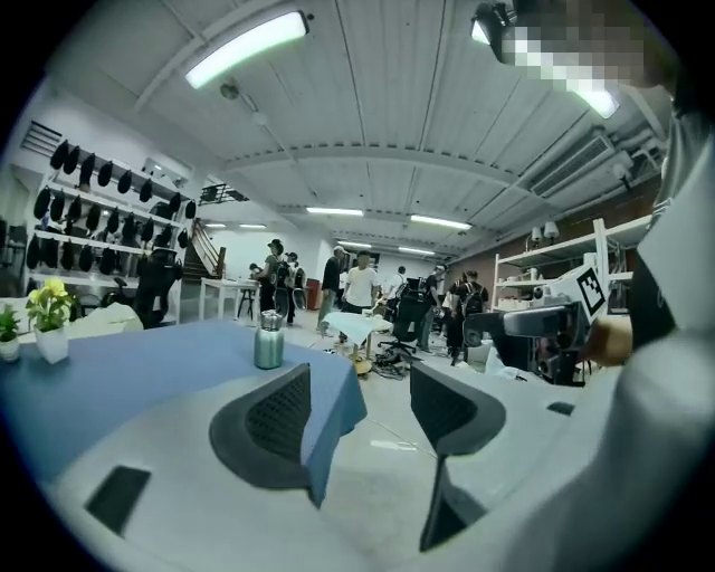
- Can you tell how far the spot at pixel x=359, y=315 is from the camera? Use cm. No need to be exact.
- about 157 centimetres
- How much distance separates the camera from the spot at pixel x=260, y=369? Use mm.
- about 359 millimetres
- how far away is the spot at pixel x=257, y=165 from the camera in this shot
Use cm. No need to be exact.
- about 221 centimetres
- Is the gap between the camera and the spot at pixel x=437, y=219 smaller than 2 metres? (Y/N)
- N
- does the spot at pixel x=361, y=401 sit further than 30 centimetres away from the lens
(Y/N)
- Y
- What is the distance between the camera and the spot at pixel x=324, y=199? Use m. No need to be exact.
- about 3.71 metres
